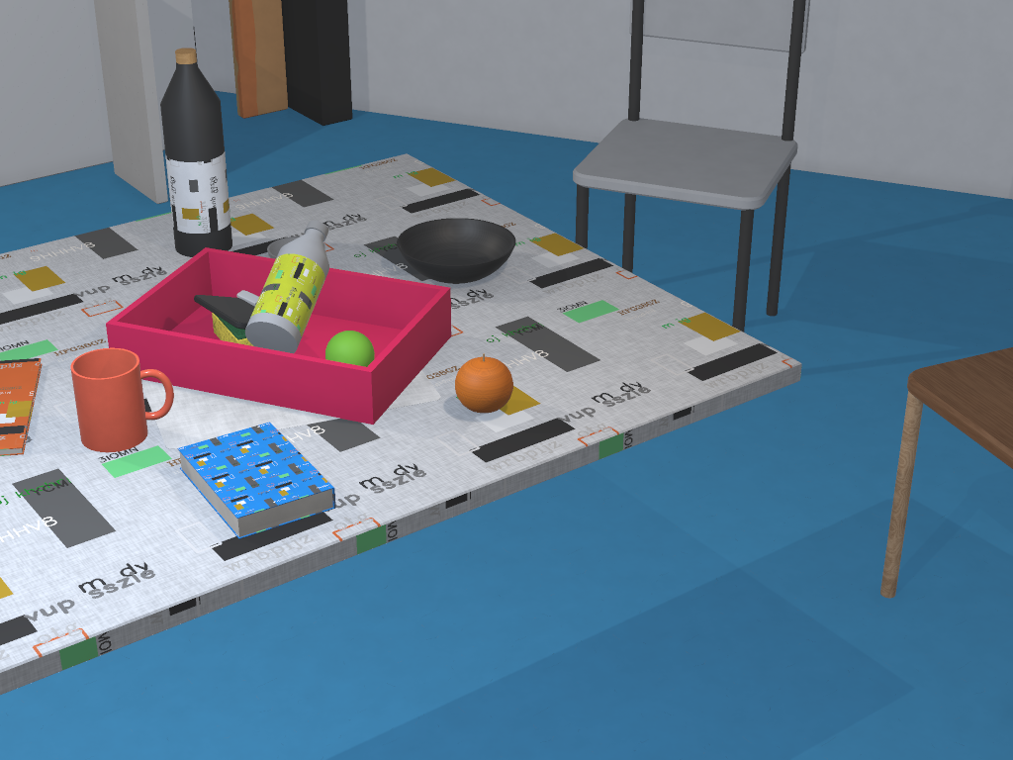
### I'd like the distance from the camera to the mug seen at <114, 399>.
Approximately 6.4 ft.

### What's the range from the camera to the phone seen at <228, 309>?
Approximately 7.0 ft.

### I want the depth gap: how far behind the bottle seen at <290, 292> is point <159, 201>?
8.5 ft, approximately.

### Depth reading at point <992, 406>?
Point <992, 406> sits about 8.9 ft away.

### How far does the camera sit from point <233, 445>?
6.3 ft.

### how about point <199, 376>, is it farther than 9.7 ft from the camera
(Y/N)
N

